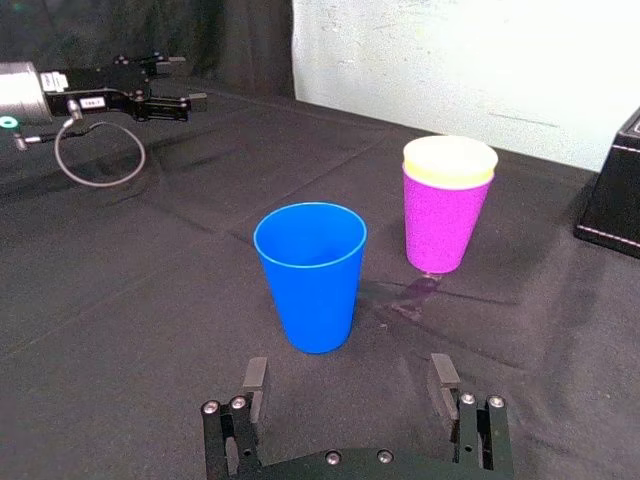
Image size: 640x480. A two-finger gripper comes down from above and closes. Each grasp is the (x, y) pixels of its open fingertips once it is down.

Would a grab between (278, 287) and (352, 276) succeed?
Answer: No

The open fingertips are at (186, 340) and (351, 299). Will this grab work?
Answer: No

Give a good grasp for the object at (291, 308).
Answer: [[242, 276], [382, 266]]

